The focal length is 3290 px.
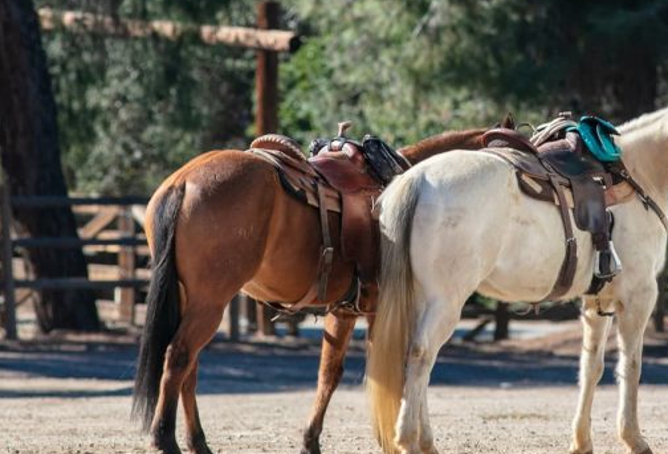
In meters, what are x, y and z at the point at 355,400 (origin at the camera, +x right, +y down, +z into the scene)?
(0.19, 1.47, 27.94)

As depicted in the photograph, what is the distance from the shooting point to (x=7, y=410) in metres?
25.5

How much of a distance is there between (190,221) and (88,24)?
23.6 meters

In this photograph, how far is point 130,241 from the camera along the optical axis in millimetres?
36234

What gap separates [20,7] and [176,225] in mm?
19869

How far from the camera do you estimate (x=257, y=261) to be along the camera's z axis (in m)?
17.6

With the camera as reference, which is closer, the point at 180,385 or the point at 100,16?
the point at 180,385

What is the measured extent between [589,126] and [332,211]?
5.57 feet

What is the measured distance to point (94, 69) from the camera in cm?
4210

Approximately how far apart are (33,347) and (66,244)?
4.44 feet

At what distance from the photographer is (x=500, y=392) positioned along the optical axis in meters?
29.6

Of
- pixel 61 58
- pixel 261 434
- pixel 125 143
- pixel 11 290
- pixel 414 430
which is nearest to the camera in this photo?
pixel 414 430

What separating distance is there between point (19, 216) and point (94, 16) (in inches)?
139

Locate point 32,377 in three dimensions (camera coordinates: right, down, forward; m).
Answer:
(-2.83, 1.42, 30.98)

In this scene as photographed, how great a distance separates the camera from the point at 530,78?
126 feet

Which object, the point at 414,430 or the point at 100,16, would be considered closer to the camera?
the point at 414,430

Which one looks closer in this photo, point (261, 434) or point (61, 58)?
point (261, 434)

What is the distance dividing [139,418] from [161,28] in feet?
78.6

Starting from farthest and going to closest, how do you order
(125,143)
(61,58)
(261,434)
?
(125,143), (61,58), (261,434)

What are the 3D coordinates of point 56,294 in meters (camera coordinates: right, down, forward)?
(-3.21, 0.78, 38.15)

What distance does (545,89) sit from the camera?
38.7 metres

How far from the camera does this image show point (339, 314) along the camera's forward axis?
19003mm

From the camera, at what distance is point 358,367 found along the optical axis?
33413mm
